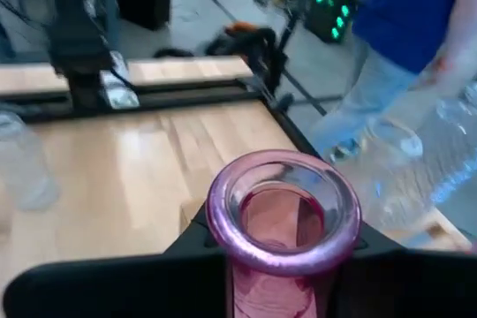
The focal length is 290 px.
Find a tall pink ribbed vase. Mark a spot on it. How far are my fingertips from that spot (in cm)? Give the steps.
Where the fingertips would meet: pixel (265, 206), depth ≈ 10.9 cm
Tall pink ribbed vase: pixel (284, 207), depth ≈ 8.7 cm
Ahead = object depth − fingertip depth = 8.7 − 10.9 = -2.2 cm
Right of the fingertips ≈ 0.4 cm
Down from the fingertips ≈ -0.3 cm
Straight-line distance = √(ahead² + right² + down²) = √((-2.2)² + 0.4² + (-0.3)²) = 2.3 cm
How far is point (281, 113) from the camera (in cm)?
63.6
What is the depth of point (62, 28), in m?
0.42
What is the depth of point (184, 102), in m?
0.59
